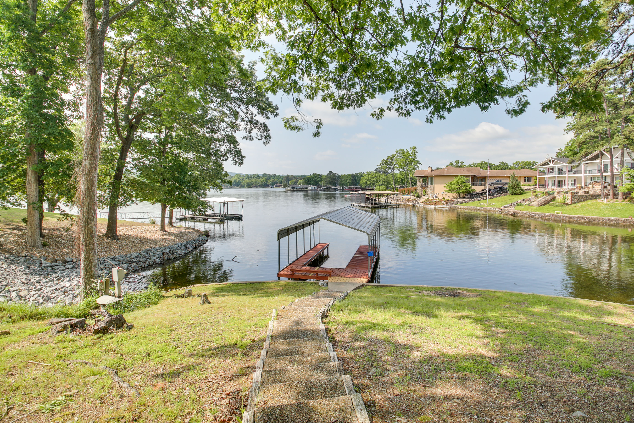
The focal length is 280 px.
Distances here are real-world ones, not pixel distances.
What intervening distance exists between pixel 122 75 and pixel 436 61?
55.2ft

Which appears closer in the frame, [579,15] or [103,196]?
[579,15]

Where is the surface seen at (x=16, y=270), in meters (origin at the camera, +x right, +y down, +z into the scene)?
(-11.85, 2.34, 11.20)

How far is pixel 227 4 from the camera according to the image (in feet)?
23.5

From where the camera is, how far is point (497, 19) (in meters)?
6.28

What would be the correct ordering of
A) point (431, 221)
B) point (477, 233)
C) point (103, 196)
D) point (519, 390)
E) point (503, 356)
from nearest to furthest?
point (519, 390) → point (503, 356) → point (103, 196) → point (477, 233) → point (431, 221)

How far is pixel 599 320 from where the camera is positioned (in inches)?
275

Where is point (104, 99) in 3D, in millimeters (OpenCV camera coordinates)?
(-11859, -6263, 15859)

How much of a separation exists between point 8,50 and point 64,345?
1307 cm

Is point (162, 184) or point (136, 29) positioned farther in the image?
point (162, 184)

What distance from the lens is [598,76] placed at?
243 inches

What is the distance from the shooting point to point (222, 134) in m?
18.6

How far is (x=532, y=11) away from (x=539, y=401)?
6.10 meters

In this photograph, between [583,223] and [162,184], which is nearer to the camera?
[162,184]

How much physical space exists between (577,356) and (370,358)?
3.32 metres

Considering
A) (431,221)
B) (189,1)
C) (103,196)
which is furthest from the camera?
(431,221)

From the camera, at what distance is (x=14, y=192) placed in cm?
1327

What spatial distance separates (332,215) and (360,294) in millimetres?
6723

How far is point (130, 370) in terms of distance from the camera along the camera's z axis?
3.93 metres

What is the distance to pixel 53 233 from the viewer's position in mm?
16031

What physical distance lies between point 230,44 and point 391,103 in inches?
195

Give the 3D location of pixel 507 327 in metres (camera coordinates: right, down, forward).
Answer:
(3.99, 2.43, 5.94)

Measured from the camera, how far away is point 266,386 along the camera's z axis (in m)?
3.19
